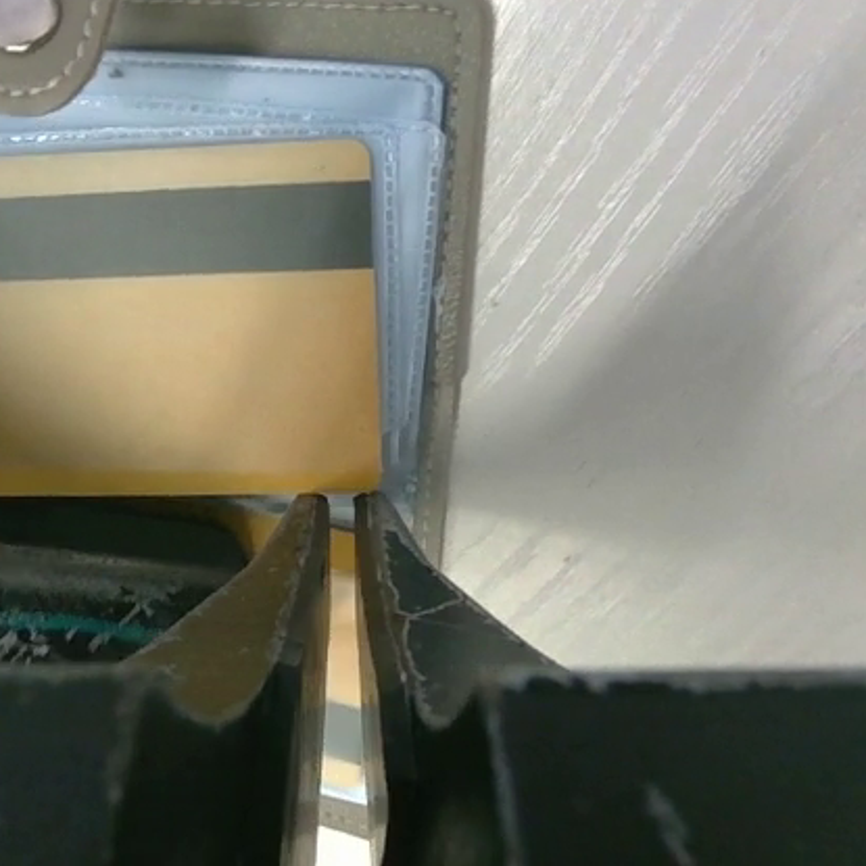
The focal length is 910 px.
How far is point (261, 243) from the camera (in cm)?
13.0
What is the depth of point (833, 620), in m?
0.14
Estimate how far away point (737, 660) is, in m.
0.14
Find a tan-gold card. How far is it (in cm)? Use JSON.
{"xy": [115, 299], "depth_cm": 13.4}
